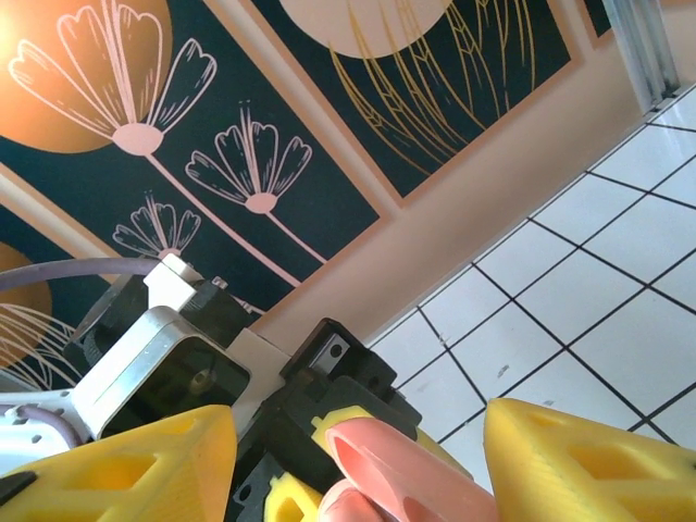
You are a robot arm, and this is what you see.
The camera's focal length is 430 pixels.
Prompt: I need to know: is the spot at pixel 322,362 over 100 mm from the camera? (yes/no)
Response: Yes

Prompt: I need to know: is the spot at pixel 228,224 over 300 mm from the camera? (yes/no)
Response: Yes

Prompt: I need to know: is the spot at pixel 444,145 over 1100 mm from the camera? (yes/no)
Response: No

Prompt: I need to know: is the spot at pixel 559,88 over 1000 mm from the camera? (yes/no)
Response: No

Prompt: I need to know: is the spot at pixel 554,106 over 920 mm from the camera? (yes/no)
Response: No

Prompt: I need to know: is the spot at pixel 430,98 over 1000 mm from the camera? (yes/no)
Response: No

